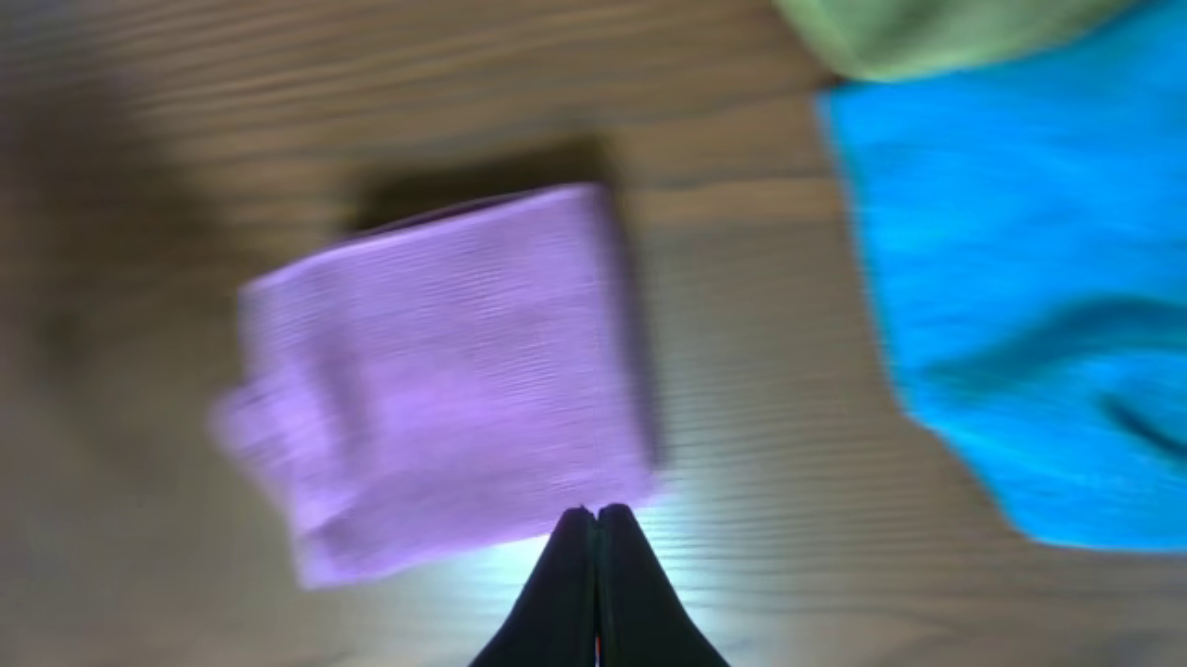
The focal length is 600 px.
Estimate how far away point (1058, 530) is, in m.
0.223
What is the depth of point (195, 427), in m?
0.284
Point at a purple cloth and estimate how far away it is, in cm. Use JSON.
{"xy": [434, 417], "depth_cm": 22.7}
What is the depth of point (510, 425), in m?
0.228
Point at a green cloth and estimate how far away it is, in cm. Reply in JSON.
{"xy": [887, 39], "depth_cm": 19.2}
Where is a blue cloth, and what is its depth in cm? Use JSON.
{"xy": [1015, 158], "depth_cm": 18.6}
